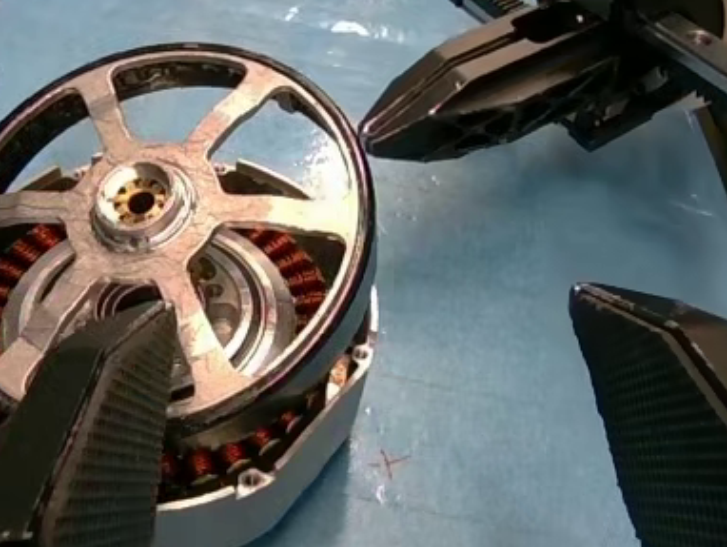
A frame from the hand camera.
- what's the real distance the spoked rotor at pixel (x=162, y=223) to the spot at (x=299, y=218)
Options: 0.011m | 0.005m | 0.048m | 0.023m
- 0.023m
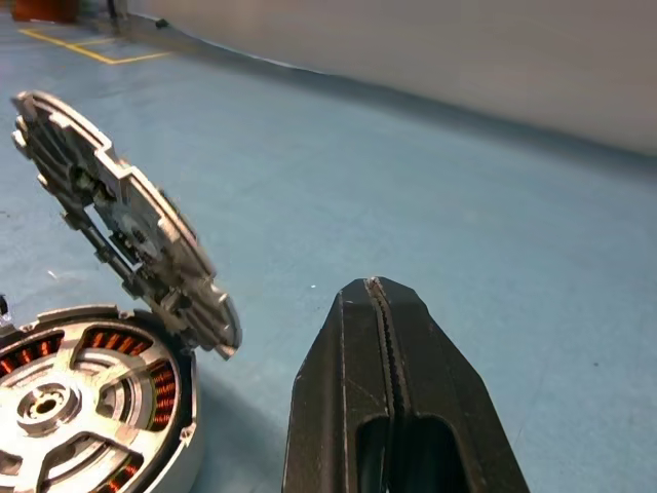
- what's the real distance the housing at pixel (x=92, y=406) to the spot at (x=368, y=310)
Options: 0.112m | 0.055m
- 0.112m
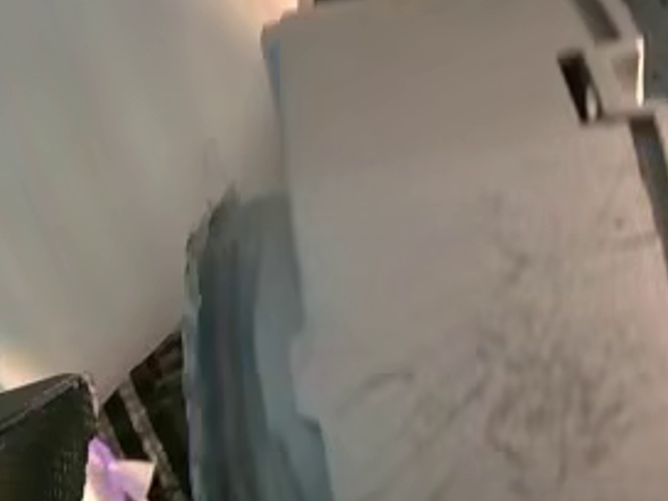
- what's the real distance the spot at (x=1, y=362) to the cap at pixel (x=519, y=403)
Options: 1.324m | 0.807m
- 0.807m
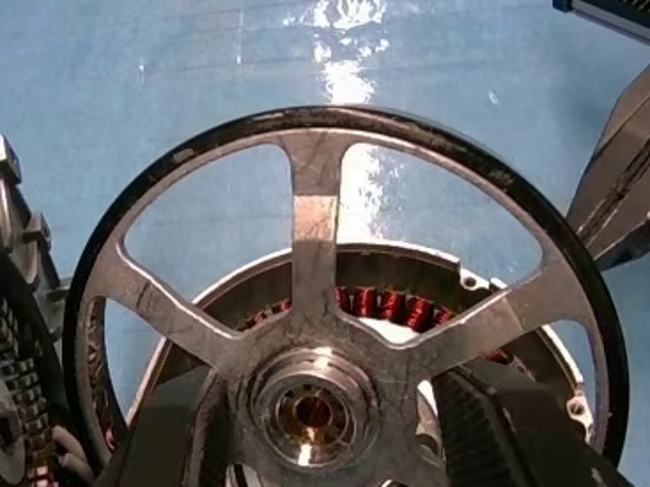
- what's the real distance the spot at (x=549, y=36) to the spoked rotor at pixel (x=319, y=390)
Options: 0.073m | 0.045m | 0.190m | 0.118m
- 0.190m
